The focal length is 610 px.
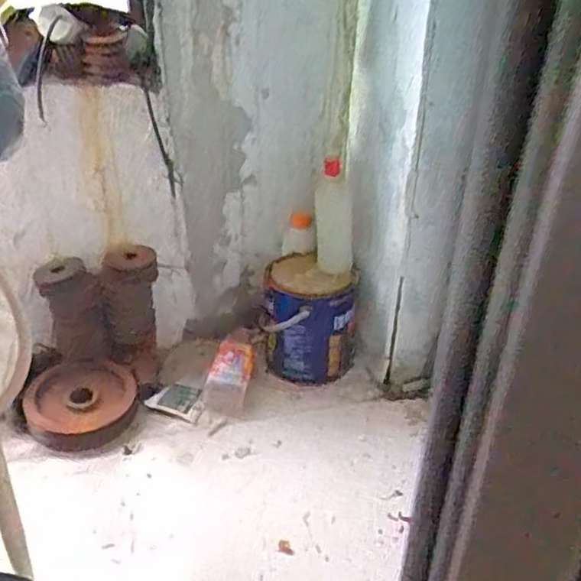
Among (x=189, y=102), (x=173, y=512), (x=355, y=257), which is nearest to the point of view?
(x=173, y=512)

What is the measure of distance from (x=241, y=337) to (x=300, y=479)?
1.095ft

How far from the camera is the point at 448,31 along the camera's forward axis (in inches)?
33.77

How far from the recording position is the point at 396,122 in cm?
94.1

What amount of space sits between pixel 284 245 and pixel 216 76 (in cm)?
30.9

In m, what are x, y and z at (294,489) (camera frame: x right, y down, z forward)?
(0.006, 0.282, 0.867)

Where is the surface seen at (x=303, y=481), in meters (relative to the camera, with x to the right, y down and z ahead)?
(0.018, 0.275, 0.883)

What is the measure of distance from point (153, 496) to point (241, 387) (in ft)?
0.73

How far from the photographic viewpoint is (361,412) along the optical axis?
1021mm

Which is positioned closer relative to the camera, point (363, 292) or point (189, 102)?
point (189, 102)

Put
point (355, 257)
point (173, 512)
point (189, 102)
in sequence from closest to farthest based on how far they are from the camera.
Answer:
1. point (173, 512)
2. point (189, 102)
3. point (355, 257)

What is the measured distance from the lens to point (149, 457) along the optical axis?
91.3cm

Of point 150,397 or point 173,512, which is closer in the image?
point 173,512

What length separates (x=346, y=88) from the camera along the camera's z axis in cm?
101.5

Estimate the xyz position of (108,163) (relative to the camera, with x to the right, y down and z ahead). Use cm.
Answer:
(-29.1, -20.3, 97.7)

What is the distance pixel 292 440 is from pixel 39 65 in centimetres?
67.2

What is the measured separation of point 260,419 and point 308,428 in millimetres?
79

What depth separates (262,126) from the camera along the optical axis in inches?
40.52

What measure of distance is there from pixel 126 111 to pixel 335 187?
35.5cm

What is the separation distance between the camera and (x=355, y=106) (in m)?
1.00

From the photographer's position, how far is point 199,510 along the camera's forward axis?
84.2 cm

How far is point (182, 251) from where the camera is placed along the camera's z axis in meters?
1.08
